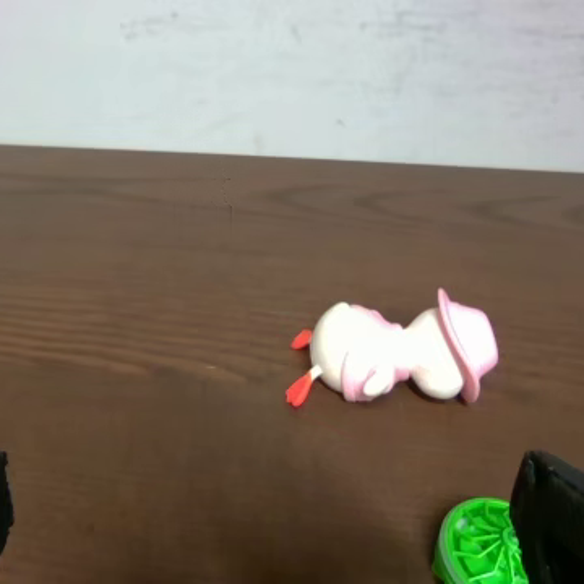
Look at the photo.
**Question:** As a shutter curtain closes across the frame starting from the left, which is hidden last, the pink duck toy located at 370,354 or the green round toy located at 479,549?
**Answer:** the green round toy

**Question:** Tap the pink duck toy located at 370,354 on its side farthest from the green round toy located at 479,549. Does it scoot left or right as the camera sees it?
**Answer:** right

